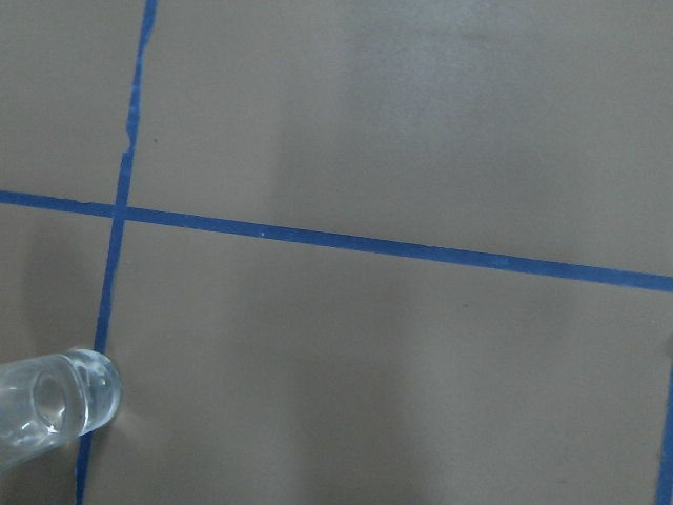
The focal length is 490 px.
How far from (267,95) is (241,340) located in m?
0.18

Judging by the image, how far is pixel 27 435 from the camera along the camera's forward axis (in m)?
0.28

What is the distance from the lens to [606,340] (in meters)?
0.32

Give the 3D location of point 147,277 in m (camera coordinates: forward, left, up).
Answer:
(0.365, 0.143, -0.020)

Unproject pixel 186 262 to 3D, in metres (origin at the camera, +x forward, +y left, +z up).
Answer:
(0.361, 0.112, -0.009)

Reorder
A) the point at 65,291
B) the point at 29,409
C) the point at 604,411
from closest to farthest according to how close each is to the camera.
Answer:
the point at 29,409 < the point at 604,411 < the point at 65,291

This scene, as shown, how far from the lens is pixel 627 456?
1.042 feet

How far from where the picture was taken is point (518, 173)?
0.33 metres

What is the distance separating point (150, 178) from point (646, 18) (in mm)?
366

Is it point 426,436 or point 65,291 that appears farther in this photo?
point 65,291

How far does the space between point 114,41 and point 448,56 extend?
0.834 ft

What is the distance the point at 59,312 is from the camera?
0.37 m

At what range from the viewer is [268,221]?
0.35 m

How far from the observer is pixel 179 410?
14.11 inches

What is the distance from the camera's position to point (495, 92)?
0.34 metres

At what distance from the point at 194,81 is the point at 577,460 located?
0.38 m

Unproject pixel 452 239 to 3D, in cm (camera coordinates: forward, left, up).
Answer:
(33.7, -8.0, 0.8)

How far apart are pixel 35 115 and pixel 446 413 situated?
38.5cm

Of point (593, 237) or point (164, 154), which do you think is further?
point (164, 154)

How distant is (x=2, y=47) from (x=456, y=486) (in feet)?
1.58

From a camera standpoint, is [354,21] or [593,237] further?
[354,21]

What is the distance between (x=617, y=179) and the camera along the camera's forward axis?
32.4cm

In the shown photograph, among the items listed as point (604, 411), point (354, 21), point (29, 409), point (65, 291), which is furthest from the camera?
point (65, 291)
